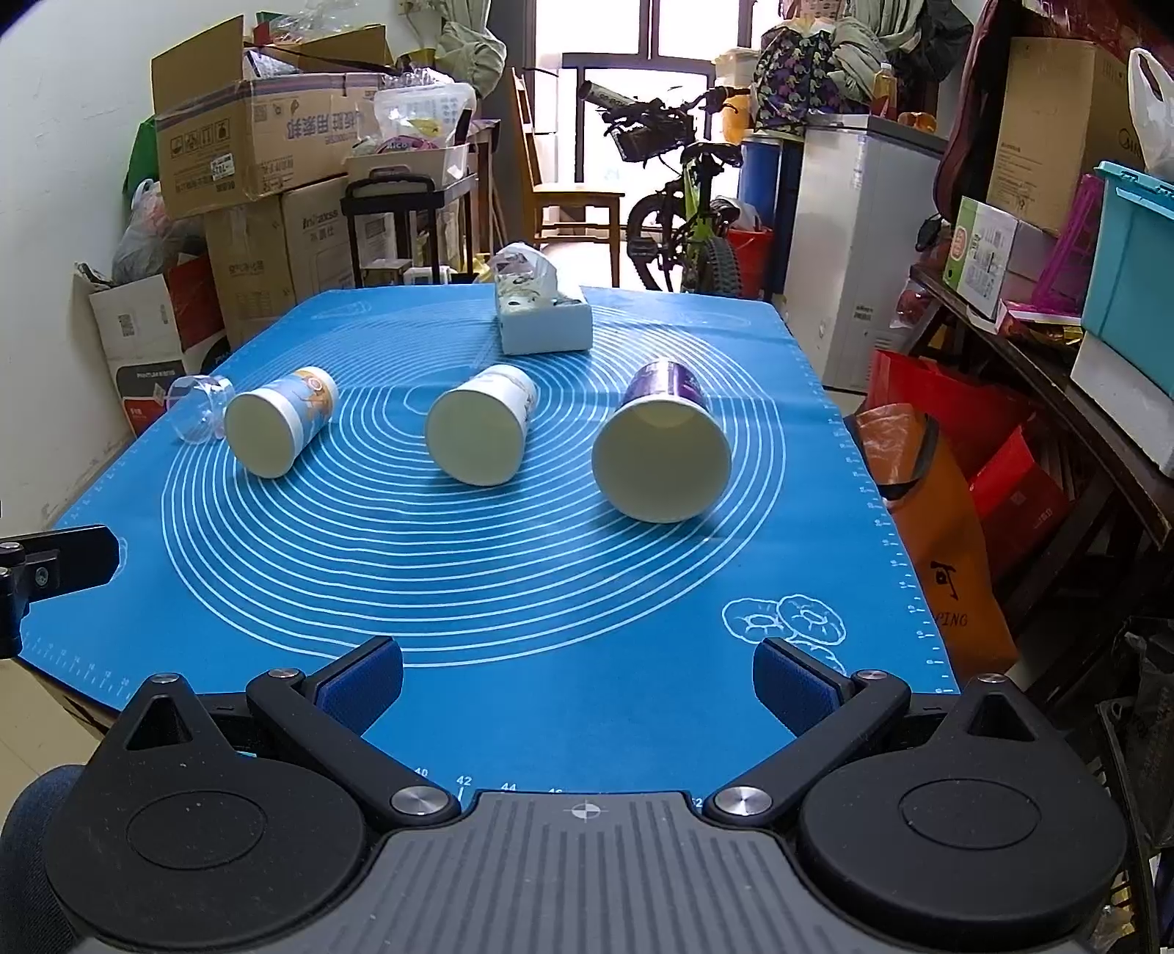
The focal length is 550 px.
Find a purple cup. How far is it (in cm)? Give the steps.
Location: (662, 459)
Opposite edges: (595, 479), (713, 419)
Span in the image = √((713 − 595)² + (479 − 419)²) = 132 px
Real span ≈ 7.7 cm
Depth = focal length × real span ÷ span in the image = 550 × 7.7 ÷ 132 = 32.1 cm
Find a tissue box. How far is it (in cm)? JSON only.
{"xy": [544, 314], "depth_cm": 49.4}
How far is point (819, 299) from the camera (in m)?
1.453
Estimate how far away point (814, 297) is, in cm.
150.2
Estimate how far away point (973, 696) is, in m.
0.072
